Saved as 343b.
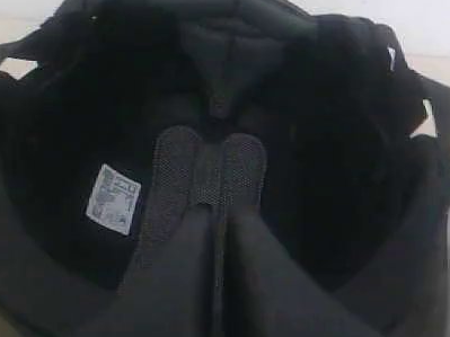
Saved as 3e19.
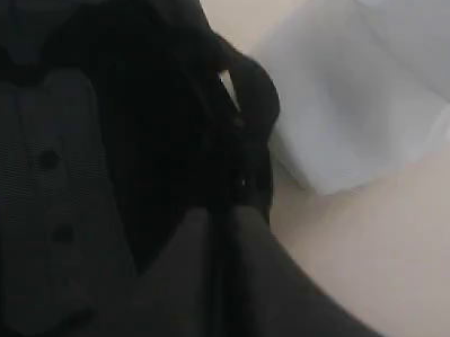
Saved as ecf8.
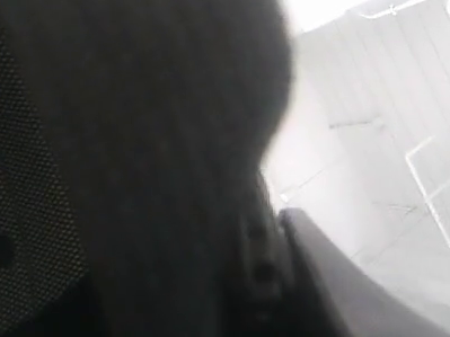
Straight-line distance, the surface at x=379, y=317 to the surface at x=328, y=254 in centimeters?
2.1 cm.
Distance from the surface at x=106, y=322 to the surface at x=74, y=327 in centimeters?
0.4 cm.
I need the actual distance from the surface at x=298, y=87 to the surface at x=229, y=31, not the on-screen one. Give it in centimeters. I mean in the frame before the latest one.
13.2 cm.
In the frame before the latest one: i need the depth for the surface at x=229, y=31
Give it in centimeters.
46.5 cm.
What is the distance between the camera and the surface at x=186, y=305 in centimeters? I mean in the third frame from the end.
7.7 cm.
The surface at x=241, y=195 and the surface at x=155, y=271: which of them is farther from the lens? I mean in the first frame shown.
The surface at x=241, y=195.
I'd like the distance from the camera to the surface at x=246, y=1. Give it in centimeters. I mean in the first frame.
34.3 cm.
